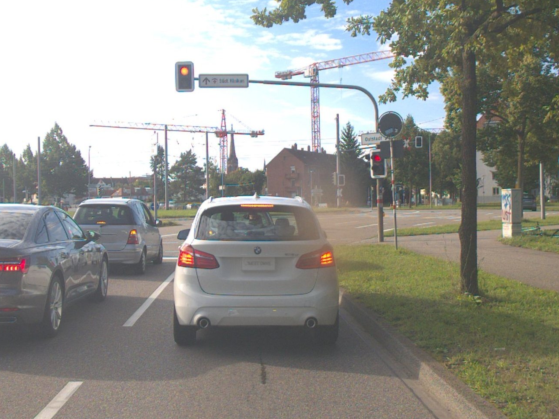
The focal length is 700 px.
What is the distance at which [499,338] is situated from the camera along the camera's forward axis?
22.8 ft

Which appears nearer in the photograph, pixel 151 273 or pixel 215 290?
pixel 215 290

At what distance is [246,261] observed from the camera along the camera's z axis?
6975 mm

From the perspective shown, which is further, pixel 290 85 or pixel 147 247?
pixel 290 85

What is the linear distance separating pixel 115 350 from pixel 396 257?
9993 mm

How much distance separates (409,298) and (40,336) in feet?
16.0

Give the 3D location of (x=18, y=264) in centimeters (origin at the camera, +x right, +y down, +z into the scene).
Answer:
(-266, 54, 702)

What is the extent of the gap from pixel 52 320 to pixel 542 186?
1401 inches

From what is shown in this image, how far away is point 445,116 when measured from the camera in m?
34.1

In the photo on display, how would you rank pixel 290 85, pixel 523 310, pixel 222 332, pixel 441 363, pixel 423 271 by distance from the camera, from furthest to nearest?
pixel 290 85 → pixel 423 271 → pixel 523 310 → pixel 222 332 → pixel 441 363

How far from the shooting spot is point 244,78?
2458 cm

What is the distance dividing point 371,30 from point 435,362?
4366 mm

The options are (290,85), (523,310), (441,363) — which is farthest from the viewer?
(290,85)

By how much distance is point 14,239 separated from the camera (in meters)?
7.05

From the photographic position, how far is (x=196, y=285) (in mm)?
6987

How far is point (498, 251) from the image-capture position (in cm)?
1813

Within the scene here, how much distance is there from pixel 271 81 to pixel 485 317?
17.9 meters

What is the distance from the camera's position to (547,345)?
21.6ft

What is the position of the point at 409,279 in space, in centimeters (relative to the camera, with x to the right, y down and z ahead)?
(214, 111, 1167)

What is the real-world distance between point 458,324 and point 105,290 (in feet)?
18.0

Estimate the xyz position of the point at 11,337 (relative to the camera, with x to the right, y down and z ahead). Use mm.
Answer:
(-2684, 1220, 6890)

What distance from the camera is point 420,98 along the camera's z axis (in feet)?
39.6

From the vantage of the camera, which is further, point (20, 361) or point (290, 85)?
point (290, 85)
